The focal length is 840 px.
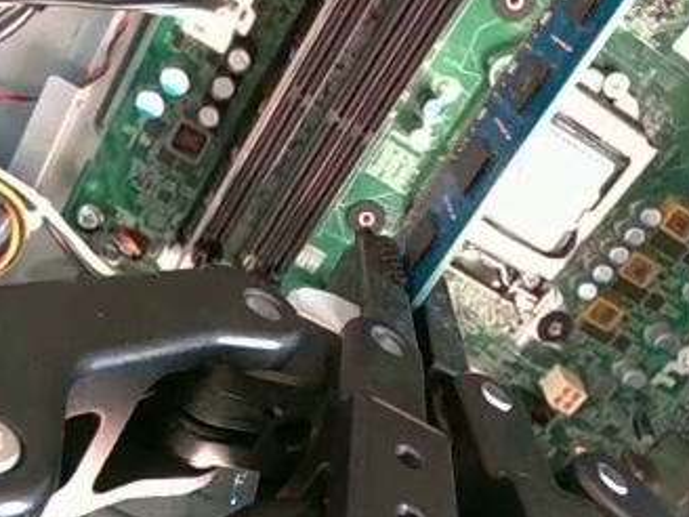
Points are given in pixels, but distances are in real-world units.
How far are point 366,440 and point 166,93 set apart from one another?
0.167m

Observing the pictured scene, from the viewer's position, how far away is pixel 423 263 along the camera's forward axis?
6.35 inches

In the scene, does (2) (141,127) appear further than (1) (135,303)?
Yes

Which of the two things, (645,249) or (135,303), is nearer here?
(135,303)

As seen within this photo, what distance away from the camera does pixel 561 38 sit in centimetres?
15.1

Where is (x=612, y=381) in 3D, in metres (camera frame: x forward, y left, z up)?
(0.286, -0.092, -0.043)

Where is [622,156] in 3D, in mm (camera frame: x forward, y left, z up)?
(249, -81, 29)

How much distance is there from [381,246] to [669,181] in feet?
0.422

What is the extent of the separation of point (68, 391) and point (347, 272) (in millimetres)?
86

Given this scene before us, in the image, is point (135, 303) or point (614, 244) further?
point (614, 244)

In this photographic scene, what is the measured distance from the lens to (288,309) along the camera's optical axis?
12.0 centimetres

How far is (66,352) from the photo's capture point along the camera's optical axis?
0.290 feet

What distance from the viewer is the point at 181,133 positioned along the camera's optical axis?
0.785 ft

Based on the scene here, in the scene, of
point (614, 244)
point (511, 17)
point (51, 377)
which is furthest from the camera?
point (614, 244)

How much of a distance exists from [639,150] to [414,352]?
147mm

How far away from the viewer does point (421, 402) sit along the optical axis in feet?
0.384

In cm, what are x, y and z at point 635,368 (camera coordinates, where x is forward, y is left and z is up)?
(28.4, -9.9, -3.8)

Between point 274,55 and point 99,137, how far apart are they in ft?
0.203

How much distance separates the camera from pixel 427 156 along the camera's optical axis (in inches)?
9.97

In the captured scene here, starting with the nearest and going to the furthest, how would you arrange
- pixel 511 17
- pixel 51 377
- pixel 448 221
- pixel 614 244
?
pixel 51 377, pixel 448 221, pixel 511 17, pixel 614 244

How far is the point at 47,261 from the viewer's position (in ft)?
0.906

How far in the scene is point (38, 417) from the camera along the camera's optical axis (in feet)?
0.256

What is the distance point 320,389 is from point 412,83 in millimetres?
145
